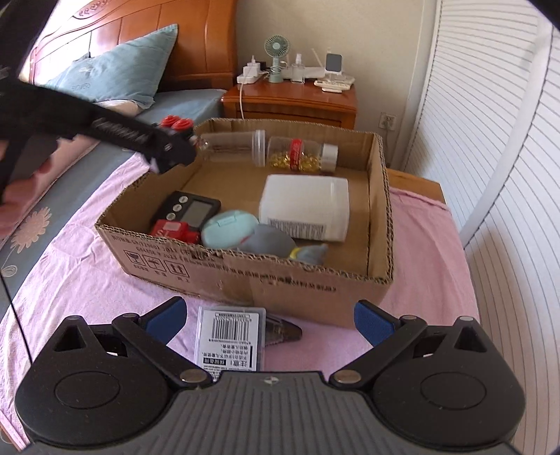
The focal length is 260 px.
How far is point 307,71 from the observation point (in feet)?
3.024

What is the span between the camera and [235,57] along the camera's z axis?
2.938 ft

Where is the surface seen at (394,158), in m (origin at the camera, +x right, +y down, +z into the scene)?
(0.638, -0.429, 1.220)

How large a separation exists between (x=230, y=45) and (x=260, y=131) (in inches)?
32.63

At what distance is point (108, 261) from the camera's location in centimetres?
26.9

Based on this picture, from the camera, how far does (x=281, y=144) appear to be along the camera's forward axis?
333 millimetres

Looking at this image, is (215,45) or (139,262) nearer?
(139,262)

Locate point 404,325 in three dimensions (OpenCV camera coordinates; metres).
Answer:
(0.048, 0.031, 0.083)

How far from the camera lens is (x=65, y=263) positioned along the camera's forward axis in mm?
267

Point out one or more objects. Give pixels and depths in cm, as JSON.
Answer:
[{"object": "pink cloth", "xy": [81, 277], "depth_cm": 25.4}, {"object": "mint-green case", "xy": [229, 229], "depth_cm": 24.5}, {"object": "cardboard box", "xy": [301, 280], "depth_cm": 17.2}, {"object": "white tub", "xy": [306, 206], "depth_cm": 23.5}, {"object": "red block", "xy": [175, 230], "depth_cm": 23.9}, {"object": "black timer", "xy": [187, 208], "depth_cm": 28.5}]

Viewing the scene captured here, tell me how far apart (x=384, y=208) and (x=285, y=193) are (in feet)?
0.306

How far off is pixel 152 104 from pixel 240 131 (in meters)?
0.760

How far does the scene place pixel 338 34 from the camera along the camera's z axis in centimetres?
84.9

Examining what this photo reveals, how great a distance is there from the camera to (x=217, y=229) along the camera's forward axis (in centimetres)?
24.7

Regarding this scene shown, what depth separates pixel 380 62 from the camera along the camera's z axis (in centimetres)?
89.7

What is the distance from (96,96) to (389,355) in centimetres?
120.7

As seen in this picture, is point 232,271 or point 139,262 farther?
point 139,262

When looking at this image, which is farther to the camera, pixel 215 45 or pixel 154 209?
pixel 215 45
